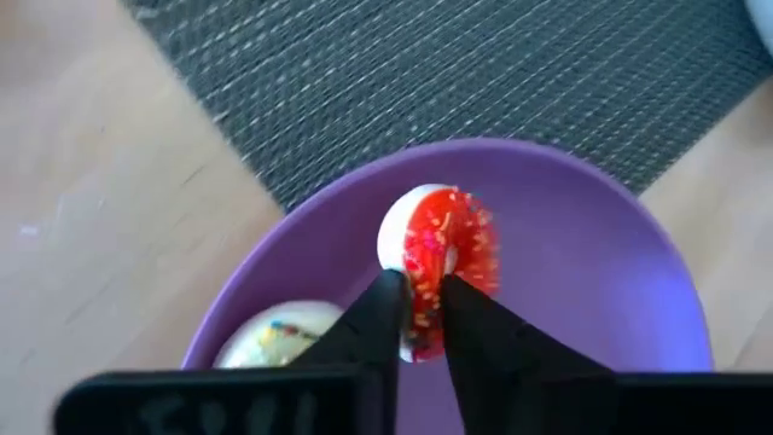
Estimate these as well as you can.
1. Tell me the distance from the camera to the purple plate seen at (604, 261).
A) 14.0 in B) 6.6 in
B) 6.6 in
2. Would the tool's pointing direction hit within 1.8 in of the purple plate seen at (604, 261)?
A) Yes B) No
B) No
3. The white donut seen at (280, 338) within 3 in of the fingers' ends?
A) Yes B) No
A) Yes
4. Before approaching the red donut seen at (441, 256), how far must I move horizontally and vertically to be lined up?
0.1 in right, 0.5 in up
